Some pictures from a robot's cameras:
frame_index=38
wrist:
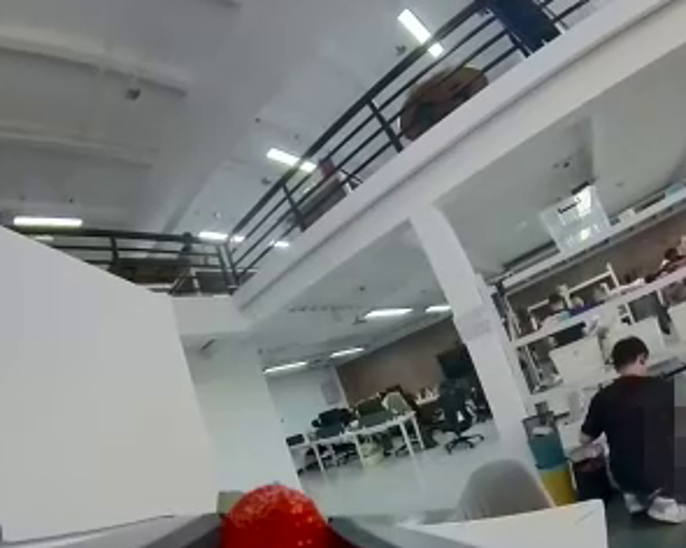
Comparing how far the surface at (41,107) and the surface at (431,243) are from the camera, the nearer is the surface at (431,243).
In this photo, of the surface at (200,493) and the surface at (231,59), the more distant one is the surface at (231,59).
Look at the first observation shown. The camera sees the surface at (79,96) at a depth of 3.94m.
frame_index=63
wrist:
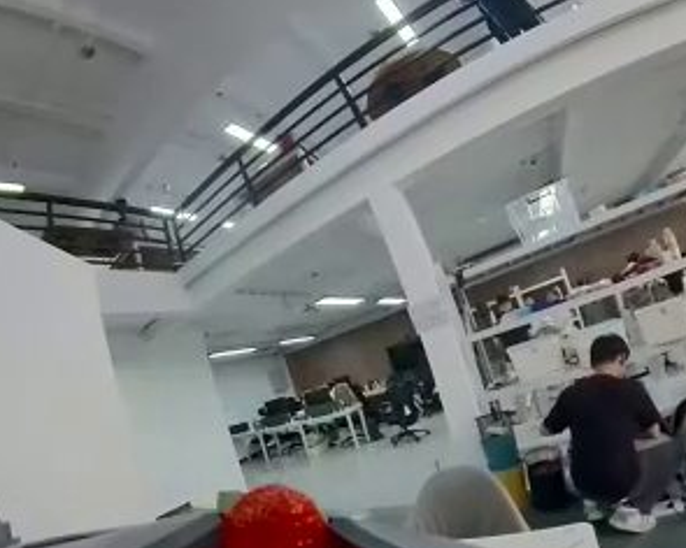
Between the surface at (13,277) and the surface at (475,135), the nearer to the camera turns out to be the surface at (13,277).
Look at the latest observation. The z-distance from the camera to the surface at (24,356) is 0.95m.
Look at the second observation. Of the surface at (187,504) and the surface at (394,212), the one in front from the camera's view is the surface at (394,212).
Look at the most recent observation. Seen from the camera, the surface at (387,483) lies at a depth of 3.57m.
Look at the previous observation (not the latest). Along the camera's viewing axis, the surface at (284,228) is 4.48m out.
